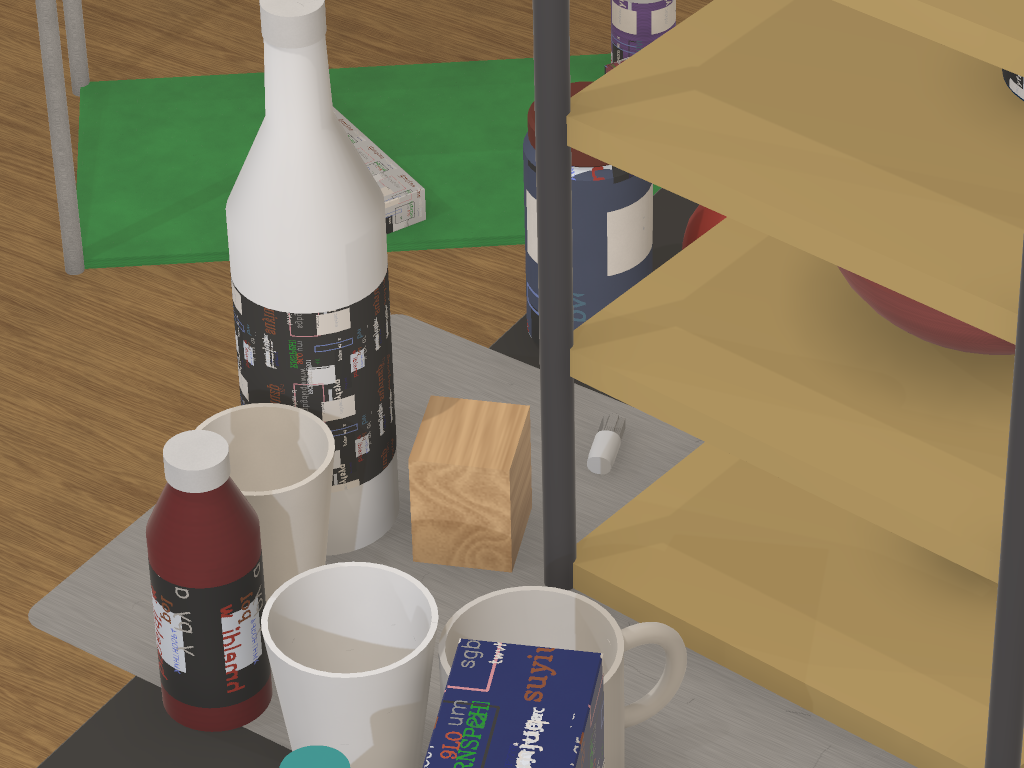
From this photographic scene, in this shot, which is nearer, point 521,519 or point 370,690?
point 370,690

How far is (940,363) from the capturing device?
180.2 cm

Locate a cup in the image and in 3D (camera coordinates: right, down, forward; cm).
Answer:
[353, 639], at (-7.4, 11.9, 179.7)

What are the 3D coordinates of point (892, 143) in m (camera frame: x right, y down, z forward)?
(0.169, -0.107, 1.714)

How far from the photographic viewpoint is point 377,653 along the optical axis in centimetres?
179.9

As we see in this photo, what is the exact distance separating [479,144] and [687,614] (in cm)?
183.0

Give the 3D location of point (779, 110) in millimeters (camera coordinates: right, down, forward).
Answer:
(120, -123, 1737)

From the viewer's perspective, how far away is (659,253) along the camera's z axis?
6.989 feet

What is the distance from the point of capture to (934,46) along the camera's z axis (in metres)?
1.78

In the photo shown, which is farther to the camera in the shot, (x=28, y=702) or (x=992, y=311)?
(x=28, y=702)

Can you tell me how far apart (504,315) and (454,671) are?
6.090ft

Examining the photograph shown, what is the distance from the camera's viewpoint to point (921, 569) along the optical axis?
6.189ft

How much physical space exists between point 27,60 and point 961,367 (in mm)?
2149

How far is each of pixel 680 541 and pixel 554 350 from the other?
0.482ft

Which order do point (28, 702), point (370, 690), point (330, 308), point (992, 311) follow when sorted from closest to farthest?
point (992, 311) → point (370, 690) → point (330, 308) → point (28, 702)

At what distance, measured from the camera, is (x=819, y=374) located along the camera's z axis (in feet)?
5.89

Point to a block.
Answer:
(470, 483)

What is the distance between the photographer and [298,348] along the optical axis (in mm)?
1851

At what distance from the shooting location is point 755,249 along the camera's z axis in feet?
6.16
